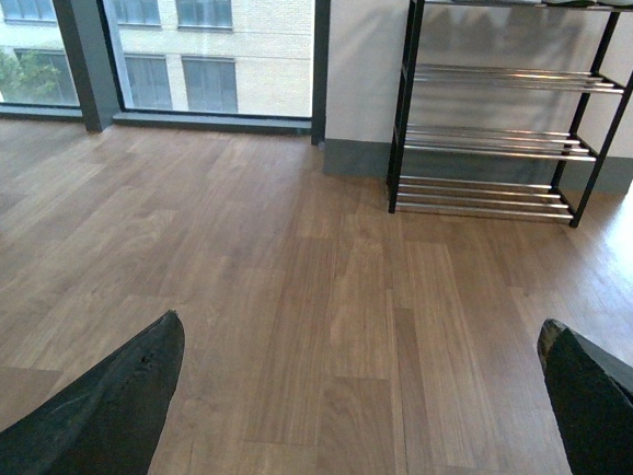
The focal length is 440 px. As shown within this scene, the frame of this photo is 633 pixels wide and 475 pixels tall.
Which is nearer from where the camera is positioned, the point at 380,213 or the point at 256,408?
the point at 256,408

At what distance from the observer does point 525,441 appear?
615 mm

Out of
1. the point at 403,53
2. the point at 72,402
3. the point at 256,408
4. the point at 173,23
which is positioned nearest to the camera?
the point at 72,402

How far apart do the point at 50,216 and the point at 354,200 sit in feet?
2.644

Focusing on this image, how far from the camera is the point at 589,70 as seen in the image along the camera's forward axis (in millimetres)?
1102

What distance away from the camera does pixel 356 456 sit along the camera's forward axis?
1.952 feet

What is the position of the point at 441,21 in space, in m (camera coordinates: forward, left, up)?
(1.089, -0.316, 0.544)

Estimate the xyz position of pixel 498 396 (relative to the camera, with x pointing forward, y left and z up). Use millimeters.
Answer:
(677, -284, -249)

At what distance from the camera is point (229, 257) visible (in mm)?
983

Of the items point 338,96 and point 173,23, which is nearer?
point 338,96

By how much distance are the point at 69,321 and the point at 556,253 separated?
3.423 ft

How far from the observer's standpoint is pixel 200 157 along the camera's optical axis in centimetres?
149.1

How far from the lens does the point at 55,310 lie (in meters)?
0.829

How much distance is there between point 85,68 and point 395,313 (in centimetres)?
152.6

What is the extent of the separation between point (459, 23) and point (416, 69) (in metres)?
0.148

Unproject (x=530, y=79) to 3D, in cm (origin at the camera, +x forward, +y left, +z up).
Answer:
(109.7, -54.4, 40.2)

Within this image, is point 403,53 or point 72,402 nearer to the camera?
point 72,402

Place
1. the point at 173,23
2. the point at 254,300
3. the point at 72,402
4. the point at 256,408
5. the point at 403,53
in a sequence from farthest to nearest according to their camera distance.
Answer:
1. the point at 173,23
2. the point at 403,53
3. the point at 254,300
4. the point at 256,408
5. the point at 72,402

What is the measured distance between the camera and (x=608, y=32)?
104.8 cm

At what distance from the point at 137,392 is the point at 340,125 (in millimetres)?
1258

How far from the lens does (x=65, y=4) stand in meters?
1.544

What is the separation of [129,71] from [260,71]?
0.552m

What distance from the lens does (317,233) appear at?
1.074 meters
